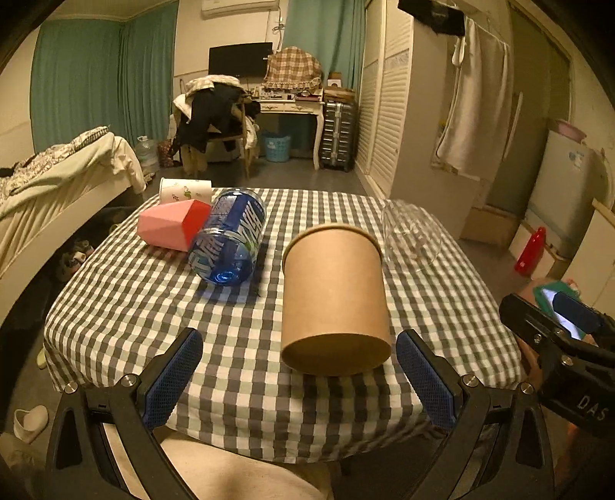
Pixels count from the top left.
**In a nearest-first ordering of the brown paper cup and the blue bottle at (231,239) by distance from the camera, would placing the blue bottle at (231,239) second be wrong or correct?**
correct

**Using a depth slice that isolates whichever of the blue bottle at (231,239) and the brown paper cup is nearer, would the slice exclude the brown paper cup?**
no

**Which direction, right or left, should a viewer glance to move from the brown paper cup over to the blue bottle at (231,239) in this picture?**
left

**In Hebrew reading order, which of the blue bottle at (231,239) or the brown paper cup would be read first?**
the brown paper cup

